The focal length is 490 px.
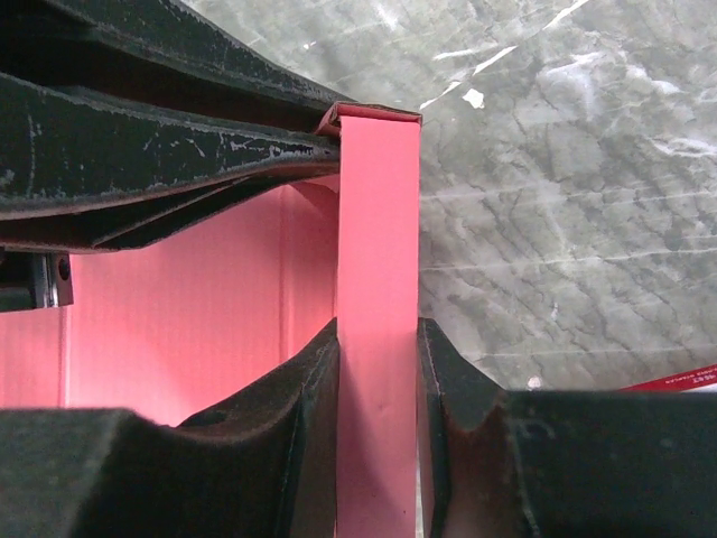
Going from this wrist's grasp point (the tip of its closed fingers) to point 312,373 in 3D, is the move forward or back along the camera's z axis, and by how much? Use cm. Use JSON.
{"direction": "back", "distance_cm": 5.2}

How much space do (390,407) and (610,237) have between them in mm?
104

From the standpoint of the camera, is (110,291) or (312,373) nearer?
(312,373)

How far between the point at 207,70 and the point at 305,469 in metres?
0.081

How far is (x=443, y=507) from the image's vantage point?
6.0 centimetres

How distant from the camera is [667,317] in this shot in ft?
0.532

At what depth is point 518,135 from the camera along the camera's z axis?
177 mm

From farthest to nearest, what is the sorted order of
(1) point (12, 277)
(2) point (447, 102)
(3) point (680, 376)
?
(2) point (447, 102)
(3) point (680, 376)
(1) point (12, 277)

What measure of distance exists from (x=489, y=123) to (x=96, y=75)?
13.3 centimetres

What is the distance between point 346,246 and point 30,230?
65mm

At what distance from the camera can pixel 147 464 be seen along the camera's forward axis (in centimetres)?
3.8

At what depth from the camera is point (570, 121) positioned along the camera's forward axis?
0.169m

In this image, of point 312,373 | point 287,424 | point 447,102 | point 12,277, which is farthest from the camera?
point 447,102

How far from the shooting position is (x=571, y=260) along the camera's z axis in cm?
17.3

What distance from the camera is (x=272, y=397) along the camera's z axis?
8.7 centimetres

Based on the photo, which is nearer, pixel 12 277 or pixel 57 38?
pixel 57 38

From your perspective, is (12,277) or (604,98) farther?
(604,98)

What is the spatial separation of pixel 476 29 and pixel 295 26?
0.078 meters

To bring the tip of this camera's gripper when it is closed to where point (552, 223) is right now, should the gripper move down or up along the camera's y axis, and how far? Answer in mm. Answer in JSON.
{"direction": "up", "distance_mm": 35}

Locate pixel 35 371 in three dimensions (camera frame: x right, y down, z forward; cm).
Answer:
(-11.4, 3.6, 18.2)

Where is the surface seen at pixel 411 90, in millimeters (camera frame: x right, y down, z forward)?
(21, -71, 191)

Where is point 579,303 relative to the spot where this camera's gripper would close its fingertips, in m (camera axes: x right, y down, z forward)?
(0.074, -0.005, 0.024)

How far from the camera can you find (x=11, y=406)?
180mm

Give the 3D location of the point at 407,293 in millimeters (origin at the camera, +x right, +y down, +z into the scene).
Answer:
(13, 6, 128)

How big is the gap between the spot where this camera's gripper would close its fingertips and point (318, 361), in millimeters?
47

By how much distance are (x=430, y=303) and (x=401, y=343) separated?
7.2 centimetres

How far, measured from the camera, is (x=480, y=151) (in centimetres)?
18.3
